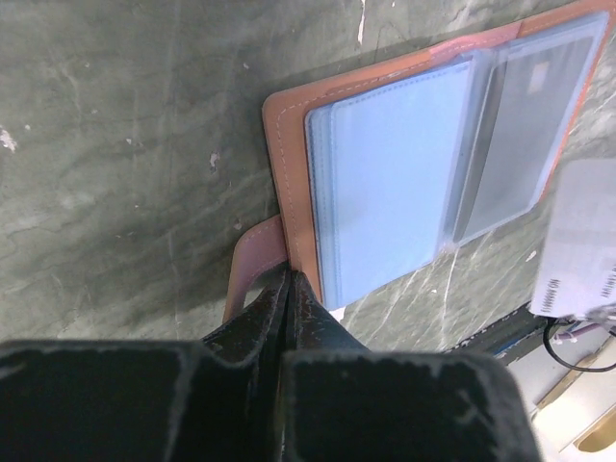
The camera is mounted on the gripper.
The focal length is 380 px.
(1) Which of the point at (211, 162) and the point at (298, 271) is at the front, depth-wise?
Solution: point at (211, 162)
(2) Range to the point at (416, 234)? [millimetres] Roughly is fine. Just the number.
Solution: 166
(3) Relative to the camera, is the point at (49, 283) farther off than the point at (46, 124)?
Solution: yep
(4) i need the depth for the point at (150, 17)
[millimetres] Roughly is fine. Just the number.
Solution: 82
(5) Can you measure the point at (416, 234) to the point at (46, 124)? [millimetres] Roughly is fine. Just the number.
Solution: 137
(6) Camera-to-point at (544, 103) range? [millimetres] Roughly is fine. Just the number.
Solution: 162
